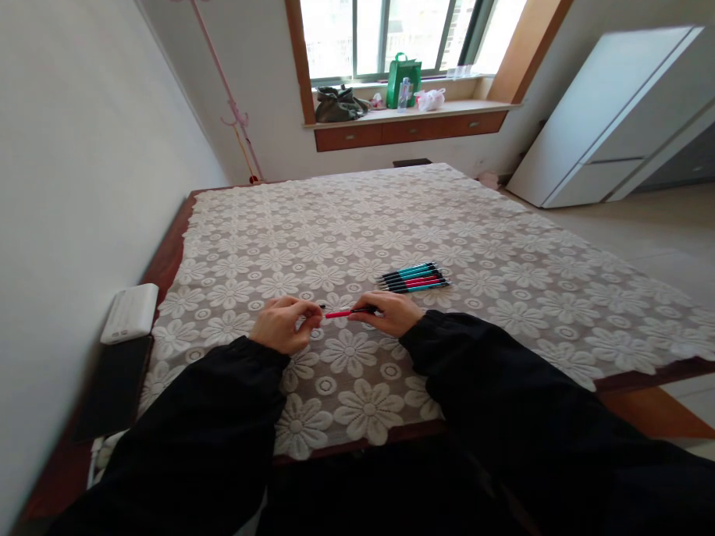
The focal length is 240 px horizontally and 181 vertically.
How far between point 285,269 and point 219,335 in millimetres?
211

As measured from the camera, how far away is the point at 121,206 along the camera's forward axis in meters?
0.51

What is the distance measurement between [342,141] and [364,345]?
72.45 inches

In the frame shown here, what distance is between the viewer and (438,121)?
5.693 ft

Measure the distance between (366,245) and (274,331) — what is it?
338mm

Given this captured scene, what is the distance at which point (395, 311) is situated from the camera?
0.34m

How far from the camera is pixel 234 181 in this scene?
1.58 metres

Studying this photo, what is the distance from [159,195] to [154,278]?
0.37 meters

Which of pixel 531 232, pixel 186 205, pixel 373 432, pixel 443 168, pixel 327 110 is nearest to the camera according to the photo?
pixel 373 432

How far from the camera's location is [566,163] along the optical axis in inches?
65.71

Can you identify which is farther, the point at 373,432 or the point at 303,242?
the point at 303,242

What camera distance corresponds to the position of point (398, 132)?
1.71m

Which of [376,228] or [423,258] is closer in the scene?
[423,258]

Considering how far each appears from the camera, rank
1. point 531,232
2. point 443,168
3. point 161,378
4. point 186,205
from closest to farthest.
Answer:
point 161,378 < point 531,232 < point 186,205 < point 443,168

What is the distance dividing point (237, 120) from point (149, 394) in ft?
5.43

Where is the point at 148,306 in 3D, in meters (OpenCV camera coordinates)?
(-0.393, 0.096, 0.419)

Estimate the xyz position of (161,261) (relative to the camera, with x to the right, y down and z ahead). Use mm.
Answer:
(-478, -22, 547)

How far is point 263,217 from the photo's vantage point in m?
0.68

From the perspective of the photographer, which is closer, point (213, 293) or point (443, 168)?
point (213, 293)

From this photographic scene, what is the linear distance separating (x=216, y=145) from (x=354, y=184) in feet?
3.72

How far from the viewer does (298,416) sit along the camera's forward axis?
30.7 cm

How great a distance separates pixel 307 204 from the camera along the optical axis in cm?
73.1

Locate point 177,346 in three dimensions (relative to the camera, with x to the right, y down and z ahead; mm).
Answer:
(-297, 171, 371)
